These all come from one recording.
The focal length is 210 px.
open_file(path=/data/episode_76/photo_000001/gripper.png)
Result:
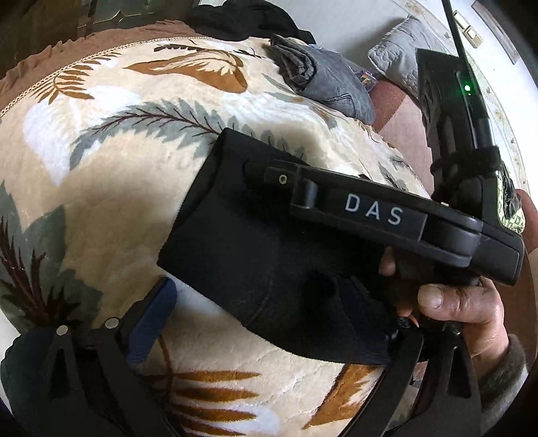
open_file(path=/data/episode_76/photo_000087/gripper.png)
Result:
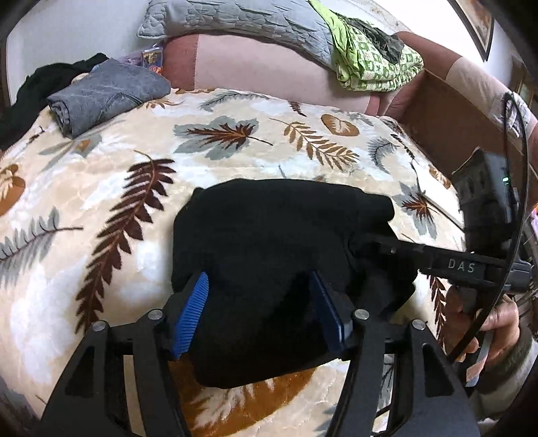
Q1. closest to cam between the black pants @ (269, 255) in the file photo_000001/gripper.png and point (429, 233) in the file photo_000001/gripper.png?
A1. Point (429, 233) in the file photo_000001/gripper.png sits closer.

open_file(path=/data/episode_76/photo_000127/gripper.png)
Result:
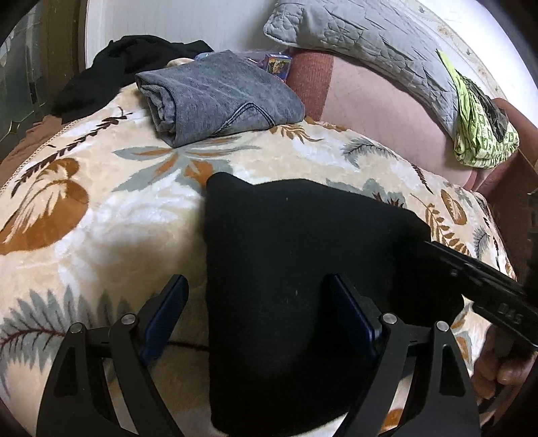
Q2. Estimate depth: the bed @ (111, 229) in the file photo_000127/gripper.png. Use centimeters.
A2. It's roughly 13.7 cm from the lens.

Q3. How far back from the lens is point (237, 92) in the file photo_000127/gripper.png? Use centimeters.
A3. 26.4 cm or so.

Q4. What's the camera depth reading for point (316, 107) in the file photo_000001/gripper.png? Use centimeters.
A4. 29.5 cm from the camera.

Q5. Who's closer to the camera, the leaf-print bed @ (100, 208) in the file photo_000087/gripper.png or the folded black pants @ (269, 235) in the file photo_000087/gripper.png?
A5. The folded black pants is closer to the camera.

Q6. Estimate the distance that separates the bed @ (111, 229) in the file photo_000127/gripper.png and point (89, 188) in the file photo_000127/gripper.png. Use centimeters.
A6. It comes to 6.5 cm.

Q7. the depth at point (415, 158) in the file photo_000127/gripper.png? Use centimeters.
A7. 44.2 cm.

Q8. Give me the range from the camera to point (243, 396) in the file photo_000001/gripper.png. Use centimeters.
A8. That's 9.1 cm.

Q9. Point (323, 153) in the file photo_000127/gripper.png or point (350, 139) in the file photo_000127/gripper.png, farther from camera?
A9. Point (350, 139) in the file photo_000127/gripper.png sits farther back.

